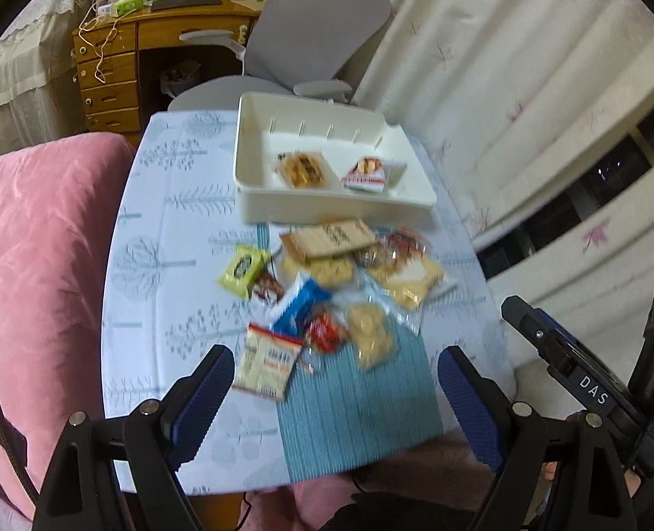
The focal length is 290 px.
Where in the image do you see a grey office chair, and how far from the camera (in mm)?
[307, 37], 731 mm

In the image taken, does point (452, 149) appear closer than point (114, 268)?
No

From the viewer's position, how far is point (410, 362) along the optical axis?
38.3 centimetres

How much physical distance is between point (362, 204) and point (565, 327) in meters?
0.384

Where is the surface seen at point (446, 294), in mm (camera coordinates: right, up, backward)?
(207, -50, -463)

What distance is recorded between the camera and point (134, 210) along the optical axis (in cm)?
35.8

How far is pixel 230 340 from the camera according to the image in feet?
1.065

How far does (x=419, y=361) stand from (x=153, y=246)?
1.356 feet

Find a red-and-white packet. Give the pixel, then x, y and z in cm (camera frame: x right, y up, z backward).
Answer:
(365, 172), at (6.5, 15.8, -46.7)

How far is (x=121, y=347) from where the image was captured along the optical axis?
27.2 cm

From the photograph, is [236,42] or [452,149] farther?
[236,42]

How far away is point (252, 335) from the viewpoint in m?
0.321

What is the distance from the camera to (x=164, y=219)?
14.48 inches

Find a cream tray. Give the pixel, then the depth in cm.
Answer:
(260, 190), 33.5 cm

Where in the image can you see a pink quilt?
[34, 260]

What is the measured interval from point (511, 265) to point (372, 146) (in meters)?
0.391

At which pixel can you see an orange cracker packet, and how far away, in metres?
(304,170), 0.431 metres

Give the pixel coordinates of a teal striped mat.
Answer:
(358, 398)

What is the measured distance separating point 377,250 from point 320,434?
0.260m

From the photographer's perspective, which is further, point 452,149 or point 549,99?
point 452,149

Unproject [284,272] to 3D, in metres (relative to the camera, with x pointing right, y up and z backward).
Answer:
(-0.056, -0.009, -0.375)

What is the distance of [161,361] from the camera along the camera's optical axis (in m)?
0.284

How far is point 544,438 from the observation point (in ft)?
0.169
